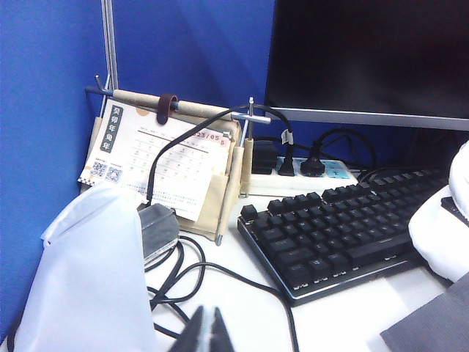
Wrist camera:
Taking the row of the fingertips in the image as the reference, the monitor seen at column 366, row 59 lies above it.
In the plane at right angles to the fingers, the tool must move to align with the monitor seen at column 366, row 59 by 6 inches to the right and 0 inches up.
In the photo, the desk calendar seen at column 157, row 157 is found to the left of the gripper.
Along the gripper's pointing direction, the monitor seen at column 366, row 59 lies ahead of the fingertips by 14 inches.
